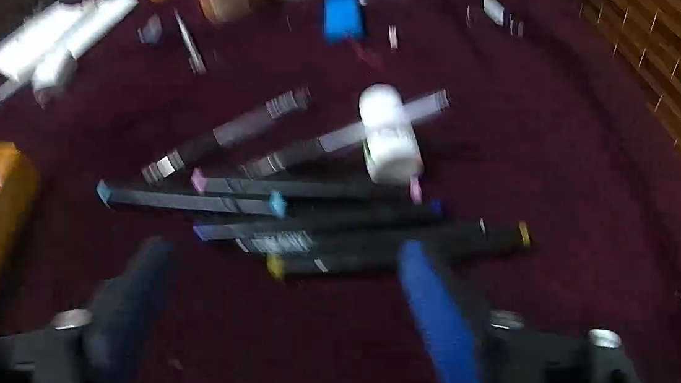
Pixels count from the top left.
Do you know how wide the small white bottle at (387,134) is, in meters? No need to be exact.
Approx. 0.03 m
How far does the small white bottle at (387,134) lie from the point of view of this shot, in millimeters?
Approx. 217 mm
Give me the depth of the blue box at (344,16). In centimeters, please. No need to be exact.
Approx. 34 cm
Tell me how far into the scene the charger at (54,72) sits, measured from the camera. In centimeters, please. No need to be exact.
Approx. 40 cm
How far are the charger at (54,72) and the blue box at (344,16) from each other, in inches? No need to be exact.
Approx. 13 in
